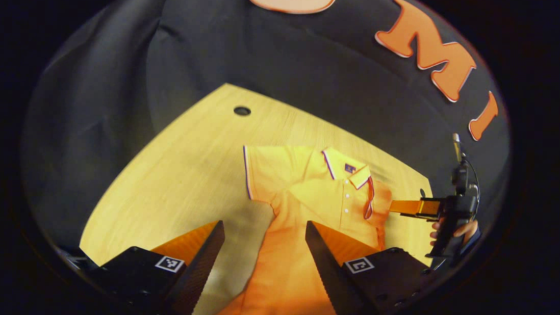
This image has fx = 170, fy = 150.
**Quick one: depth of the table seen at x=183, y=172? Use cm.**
29.2 centimetres.

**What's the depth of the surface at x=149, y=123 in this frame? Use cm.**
It's roughly 54.7 centimetres from the lens.

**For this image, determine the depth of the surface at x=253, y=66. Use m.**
Looks like 0.482 metres.

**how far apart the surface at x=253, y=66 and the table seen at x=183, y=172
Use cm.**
My estimate is 45.5 centimetres.

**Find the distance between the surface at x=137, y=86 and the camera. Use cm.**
Maybe 40.1 centimetres.

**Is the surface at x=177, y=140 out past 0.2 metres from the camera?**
Yes.

